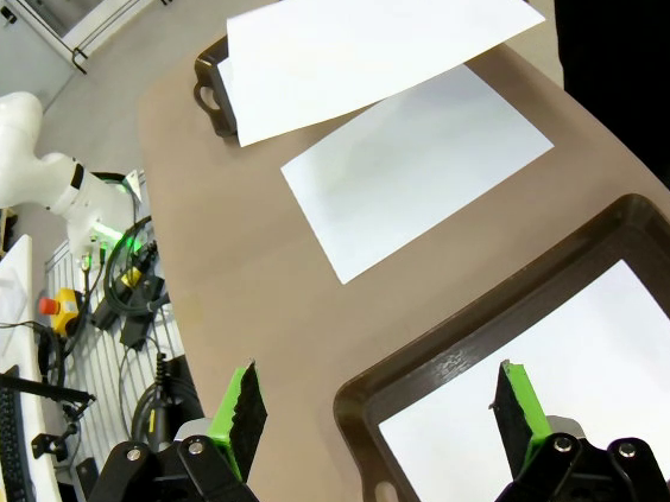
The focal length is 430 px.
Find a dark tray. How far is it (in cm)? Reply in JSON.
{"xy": [631, 233], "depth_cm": 39.5}
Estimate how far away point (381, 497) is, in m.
0.358
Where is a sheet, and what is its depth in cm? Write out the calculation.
Pixel: (393, 172)
Edge pixels: (311, 225), (504, 101)
Apparent size = √((504 − 311)² + (225 − 101)²) = 229 px
Actual size ≈ 29.3 cm
Depth = focal length × actual size ÷ apparent size = 430 × 29.3 ÷ 229 = 55.0 cm
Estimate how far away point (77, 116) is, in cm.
288.1
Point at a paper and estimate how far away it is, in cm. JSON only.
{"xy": [607, 362], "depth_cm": 35.7}
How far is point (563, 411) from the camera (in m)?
0.353
